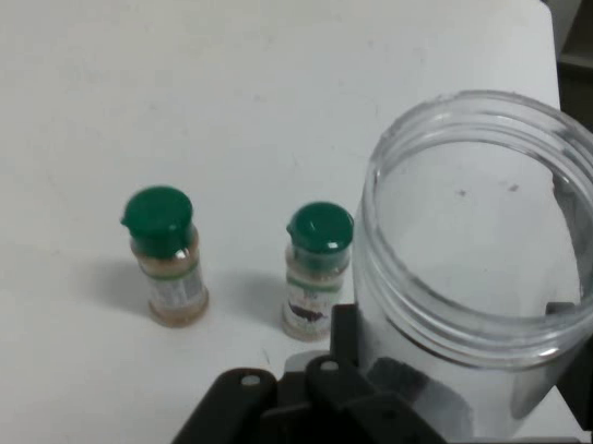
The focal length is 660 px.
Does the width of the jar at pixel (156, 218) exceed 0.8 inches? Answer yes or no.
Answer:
Yes
